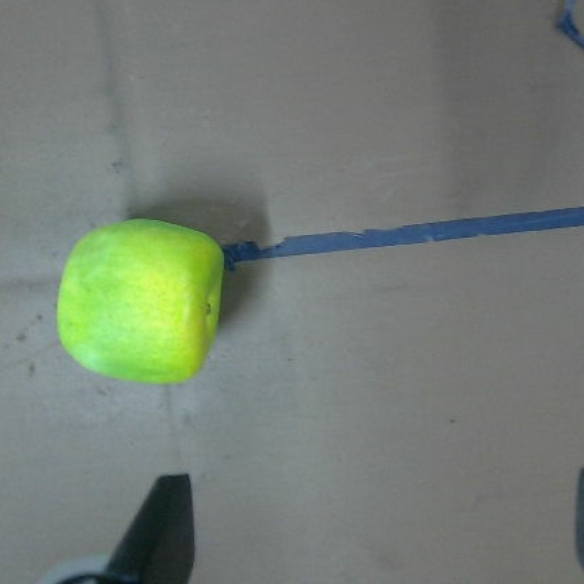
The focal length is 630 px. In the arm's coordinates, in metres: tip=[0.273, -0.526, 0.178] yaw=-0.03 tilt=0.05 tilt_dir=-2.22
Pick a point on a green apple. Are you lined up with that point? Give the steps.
Green apple: at (143, 279)
Where the gripper would land: (366, 320)
Offset right in the picture ≈ -0.097 m
Offset up in the picture ≈ 0.036 m
Picture right, in the arm's axes = (cos(yaw), sin(yaw)) = (cos(-0.03), sin(-0.03)) = (1.000, -0.030)
Picture up, in the arm's axes = (-sin(yaw), cos(yaw)) = (0.030, 1.000)
Move = offset right × picture right + offset up × picture up = -0.097 × (1.000, -0.030) + 0.036 × (0.030, 1.000) = (-0.096, 0.039) m
Goal = tip + move = (0.273, -0.526) + (-0.096, 0.039) = (0.177, -0.487) m
Length of the move = √((-0.096)² + 0.039²) = 0.104 m
Lined up (within 0.02 m)? 0.104 ≥ 0.02, so no
